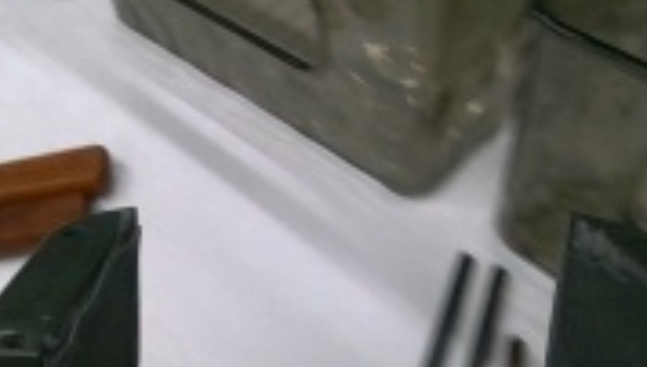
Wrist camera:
**Question:** Which one is deeper in the image, the spot at pixel [401, 321] or the spot at pixel [154, 161]?
**Answer:** spot at pixel [154, 161]

**Question:** Need the farther of the spot at pixel [587, 187] and the spot at pixel [448, 245] from the camera.
**Answer:** spot at pixel [448, 245]

**Question:** What's the depth of the spot at pixel [110, 45] in this frame (cm)? Number only.
**Answer:** 29.2

**Question:** Looking at this photo, what's the depth of the spot at pixel [456, 70] (cm)? Number only.
**Answer:** 20.5

**Question:** Can you measure the spot at pixel [401, 321] to the spot at pixel [448, 245] (cm)? Number only.
**Answer:** 2.8

